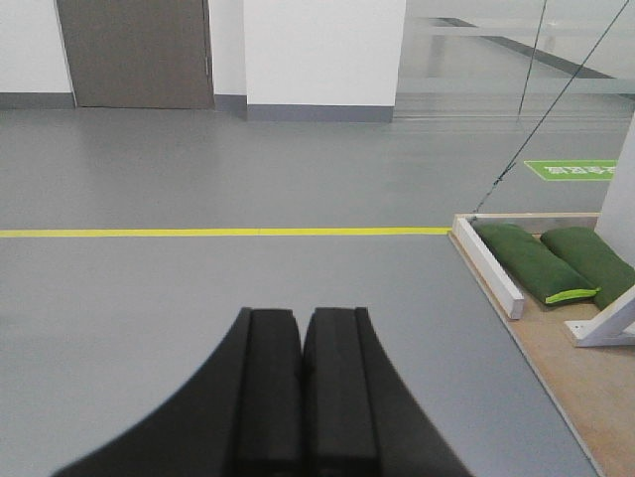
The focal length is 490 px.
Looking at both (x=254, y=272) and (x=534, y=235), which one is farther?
(x=534, y=235)

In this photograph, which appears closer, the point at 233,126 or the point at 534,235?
the point at 534,235

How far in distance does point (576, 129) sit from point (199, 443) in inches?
137.95

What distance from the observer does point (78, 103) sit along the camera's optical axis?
3.27 m

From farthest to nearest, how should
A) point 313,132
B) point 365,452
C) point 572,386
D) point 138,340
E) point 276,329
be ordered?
point 313,132 > point 138,340 > point 572,386 > point 276,329 > point 365,452

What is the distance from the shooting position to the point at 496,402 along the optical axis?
1.21 m

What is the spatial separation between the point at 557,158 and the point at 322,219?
1.49 metres

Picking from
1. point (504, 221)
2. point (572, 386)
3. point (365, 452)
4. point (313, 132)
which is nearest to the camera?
point (365, 452)

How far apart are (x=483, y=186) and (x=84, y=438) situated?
1918 millimetres

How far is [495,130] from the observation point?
9.918 ft

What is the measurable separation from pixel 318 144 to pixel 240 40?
0.93m

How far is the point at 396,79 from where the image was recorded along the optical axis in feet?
10.02

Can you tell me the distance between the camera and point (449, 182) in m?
2.35

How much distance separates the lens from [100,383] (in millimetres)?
1238

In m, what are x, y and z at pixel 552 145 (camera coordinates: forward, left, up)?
(2.845, -1.422, 0.412)

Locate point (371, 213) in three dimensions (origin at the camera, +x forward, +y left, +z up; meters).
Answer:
(2.064, -0.280, 0.017)

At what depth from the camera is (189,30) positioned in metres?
3.09

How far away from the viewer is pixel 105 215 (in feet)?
6.57

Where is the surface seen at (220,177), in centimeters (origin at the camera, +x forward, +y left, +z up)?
(235.7, 40.5, 19.1)

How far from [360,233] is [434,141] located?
3.850 ft

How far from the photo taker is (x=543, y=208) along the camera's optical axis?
216.5 cm

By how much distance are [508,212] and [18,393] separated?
188.4 cm
